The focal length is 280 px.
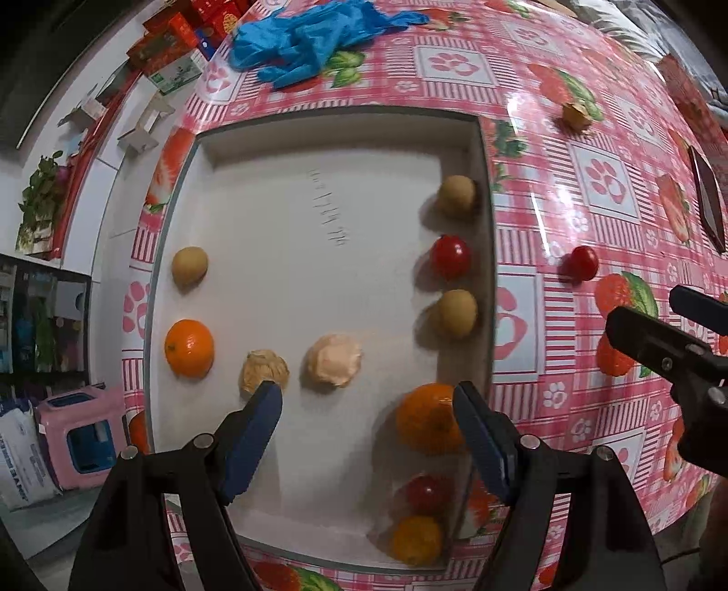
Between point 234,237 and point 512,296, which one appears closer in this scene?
point 512,296

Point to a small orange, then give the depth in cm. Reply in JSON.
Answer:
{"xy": [416, 538], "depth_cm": 12.5}

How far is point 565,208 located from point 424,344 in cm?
14.9

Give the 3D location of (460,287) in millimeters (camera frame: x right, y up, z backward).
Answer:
(56, 14, -162)

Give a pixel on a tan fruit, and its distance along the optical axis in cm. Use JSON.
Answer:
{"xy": [455, 195], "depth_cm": 14.6}

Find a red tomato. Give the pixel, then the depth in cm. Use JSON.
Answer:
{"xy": [450, 257], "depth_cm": 14.8}

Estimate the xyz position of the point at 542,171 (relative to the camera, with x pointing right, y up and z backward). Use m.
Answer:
(0.135, 0.107, -0.165)

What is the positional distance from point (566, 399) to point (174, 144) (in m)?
0.37

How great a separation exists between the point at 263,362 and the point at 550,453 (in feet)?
0.47

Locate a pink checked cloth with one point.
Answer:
(605, 190)

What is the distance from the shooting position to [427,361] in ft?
0.53

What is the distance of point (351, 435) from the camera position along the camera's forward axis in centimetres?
16.1

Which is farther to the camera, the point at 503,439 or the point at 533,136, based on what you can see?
the point at 533,136

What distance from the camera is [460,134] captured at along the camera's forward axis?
156 mm

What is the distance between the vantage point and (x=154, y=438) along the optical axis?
0.486 feet

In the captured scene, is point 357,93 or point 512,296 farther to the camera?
point 357,93

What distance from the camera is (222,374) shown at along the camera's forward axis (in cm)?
17.4

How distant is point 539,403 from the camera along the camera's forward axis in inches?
5.98

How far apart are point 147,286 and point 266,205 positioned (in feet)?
0.38

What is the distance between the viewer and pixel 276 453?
165mm

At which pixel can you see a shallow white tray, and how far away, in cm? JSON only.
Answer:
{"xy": [485, 151], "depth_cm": 13.4}

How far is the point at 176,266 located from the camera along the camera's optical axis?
0.531 feet
